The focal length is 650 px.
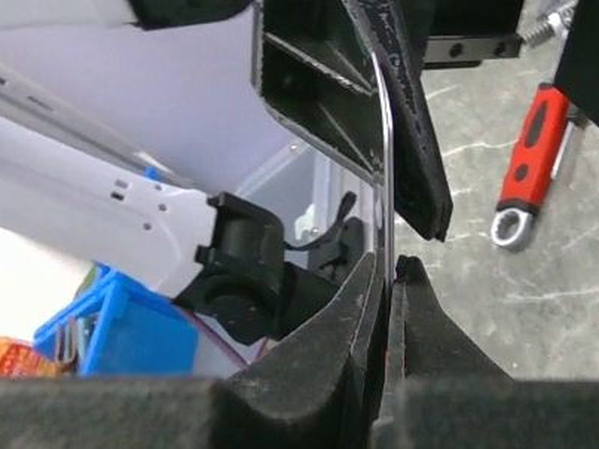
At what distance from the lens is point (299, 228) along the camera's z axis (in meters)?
0.688

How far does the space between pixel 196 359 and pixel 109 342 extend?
99 mm

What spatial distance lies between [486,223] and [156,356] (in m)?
0.404

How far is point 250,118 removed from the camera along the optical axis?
2.577ft

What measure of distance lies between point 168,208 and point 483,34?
0.921 ft

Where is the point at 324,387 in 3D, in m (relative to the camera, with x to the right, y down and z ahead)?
(0.003, 0.018, 0.075)

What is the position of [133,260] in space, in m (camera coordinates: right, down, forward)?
(-0.107, 0.023, 0.455)

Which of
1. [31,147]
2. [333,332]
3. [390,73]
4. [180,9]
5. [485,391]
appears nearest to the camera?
[485,391]

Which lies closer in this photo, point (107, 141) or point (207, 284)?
point (207, 284)

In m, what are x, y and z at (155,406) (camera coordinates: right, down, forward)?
(-0.007, 0.009, 0.035)

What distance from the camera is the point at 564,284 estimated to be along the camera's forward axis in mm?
389

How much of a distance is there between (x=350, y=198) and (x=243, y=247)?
0.145m

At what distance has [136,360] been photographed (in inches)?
27.72

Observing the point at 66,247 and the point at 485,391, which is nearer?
the point at 485,391

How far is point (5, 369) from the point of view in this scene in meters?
0.871

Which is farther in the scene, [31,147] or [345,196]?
[345,196]

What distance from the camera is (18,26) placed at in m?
0.315

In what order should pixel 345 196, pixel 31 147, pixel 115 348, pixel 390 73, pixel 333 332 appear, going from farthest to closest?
pixel 115 348
pixel 345 196
pixel 31 147
pixel 390 73
pixel 333 332

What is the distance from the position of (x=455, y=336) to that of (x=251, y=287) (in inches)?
15.17

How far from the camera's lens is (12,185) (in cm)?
41.7

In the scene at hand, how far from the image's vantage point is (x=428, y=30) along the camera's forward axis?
0.211 metres

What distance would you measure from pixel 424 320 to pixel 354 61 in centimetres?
9.5

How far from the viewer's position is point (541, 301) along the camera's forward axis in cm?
39.8
